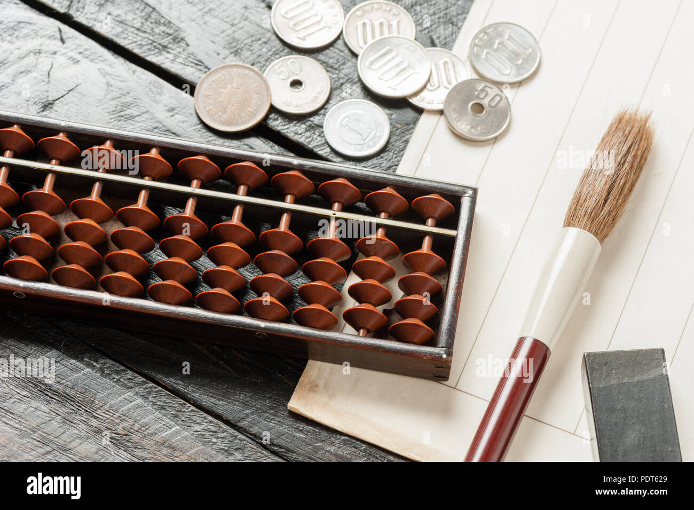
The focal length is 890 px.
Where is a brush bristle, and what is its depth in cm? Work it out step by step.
Pixel: (611, 174)
Endpoints: (583, 229), (640, 113)
Size in pixels = √((640 - 583)² + (229 - 113)²) = 129 px
Actual size ≈ 4.0 cm
Depth = focal length × actual size / size in pixels = 890 × 4.0 / 129 = 27.6 cm
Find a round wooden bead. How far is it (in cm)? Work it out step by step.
Pixel: (218, 301)
Endpoints: (196, 297), (240, 305)
Size in pixels = √((240 - 196)² + (305 - 297)²) = 45 px
Actual size ≈ 1.3 cm
Depth = focal length × actual size / size in pixels = 890 × 1.3 / 45 = 25.7 cm
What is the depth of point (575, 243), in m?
0.269
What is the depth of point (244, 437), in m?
0.270
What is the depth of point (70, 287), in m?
0.255
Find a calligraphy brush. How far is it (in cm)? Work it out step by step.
Pixel: (565, 275)
Endpoints: (481, 459), (637, 111)
Size in pixels = √((637 - 481)² + (459 - 111)²) = 381 px
Actual size ≈ 11.5 cm
Depth = focal length × actual size / size in pixels = 890 × 11.5 / 381 = 26.9 cm
